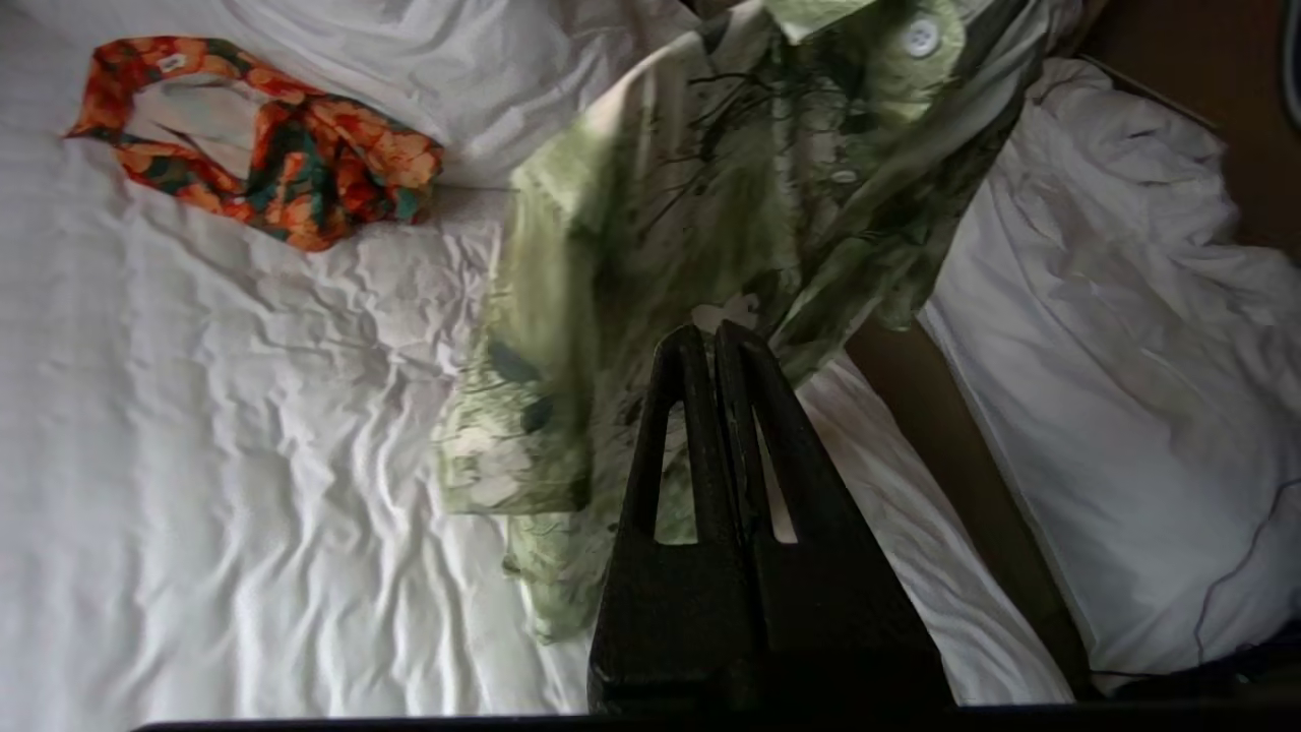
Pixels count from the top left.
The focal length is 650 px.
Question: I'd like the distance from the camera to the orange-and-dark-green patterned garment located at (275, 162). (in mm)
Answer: around 827 mm

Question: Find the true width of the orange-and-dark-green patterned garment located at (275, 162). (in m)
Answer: around 0.210 m

